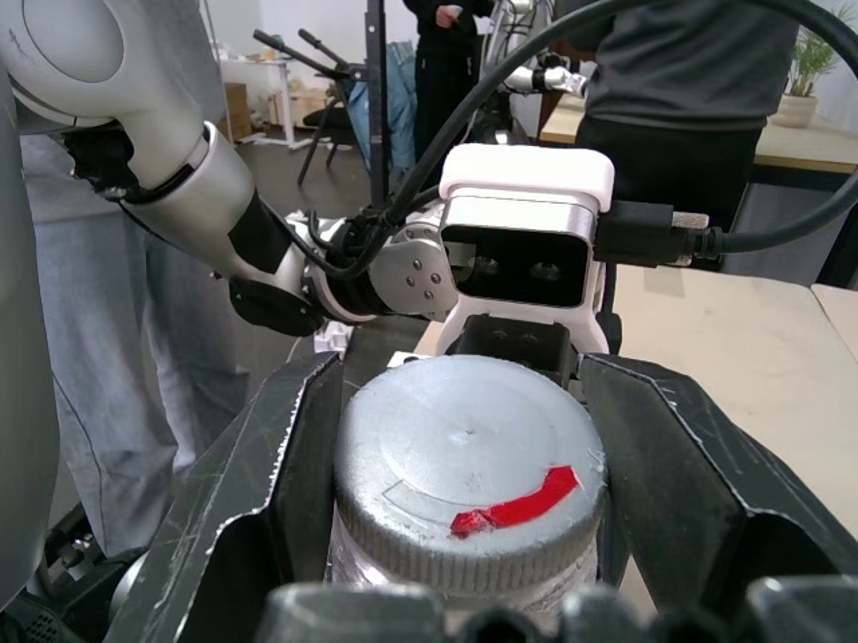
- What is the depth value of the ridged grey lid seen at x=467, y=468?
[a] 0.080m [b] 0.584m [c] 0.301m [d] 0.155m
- [a]
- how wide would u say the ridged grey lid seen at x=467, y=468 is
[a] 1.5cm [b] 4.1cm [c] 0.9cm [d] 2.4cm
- [b]
